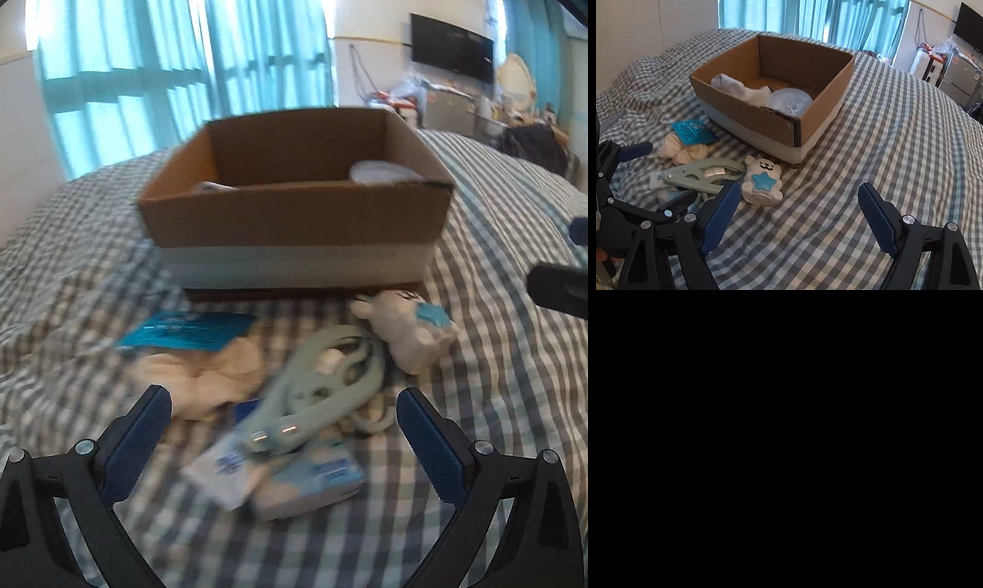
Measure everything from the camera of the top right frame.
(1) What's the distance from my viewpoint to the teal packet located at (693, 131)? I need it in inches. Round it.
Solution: 10
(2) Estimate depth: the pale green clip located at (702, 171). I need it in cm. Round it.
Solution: 20
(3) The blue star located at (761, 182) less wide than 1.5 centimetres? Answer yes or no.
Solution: No
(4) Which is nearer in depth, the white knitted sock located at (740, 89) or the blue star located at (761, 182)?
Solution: blue star
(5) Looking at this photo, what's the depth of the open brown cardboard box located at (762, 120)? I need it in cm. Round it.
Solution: 19
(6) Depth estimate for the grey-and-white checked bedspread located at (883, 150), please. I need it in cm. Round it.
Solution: 25
